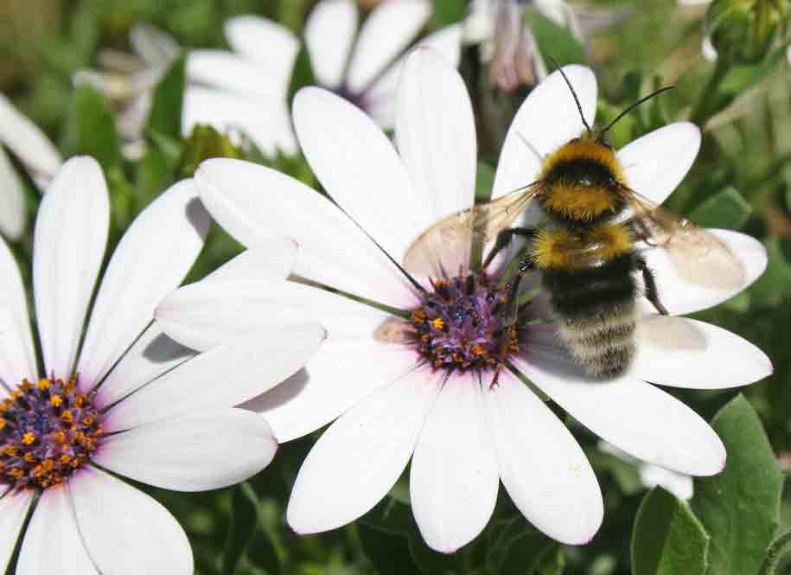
The estimated width of the white daisy flower at pixel column 433, row 326 is 6 centimeters.
The true width of the bumblebee is 3 centimeters.
The distance from the camera to the white daisy flower at pixel column 433, row 326 is 16 centimeters.
The direct distance between the bumblebee at pixel column 588, row 246 and the white daisy flower at pixel column 433, row 326 works out to 2 centimeters.
